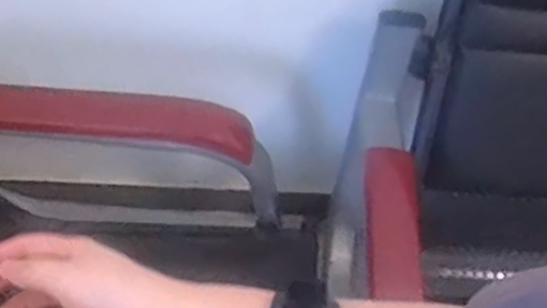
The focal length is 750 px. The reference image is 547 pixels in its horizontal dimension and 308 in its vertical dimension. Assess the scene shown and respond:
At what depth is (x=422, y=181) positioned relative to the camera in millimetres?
1043

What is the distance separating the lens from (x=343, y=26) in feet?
3.632

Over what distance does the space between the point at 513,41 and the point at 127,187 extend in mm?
751

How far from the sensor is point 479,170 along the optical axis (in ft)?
3.421

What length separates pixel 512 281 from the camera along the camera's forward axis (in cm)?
38.5

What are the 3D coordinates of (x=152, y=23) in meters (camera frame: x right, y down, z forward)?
(-0.188, -0.201, 1.187)

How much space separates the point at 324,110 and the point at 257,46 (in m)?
0.144

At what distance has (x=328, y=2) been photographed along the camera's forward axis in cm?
109.7

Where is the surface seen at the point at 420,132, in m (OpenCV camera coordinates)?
(0.195, -0.027, 1.014)

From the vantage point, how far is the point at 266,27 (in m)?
1.156

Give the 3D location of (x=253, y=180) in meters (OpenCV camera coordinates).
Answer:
(-0.028, 0.038, 1.045)

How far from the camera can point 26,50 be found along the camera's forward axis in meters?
1.196

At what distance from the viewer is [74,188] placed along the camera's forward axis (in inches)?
54.50

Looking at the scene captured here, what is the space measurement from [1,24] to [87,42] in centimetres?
13.1

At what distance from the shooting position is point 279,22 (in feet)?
3.762

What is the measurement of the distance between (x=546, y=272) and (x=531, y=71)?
0.626 metres

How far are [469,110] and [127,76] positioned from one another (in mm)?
552
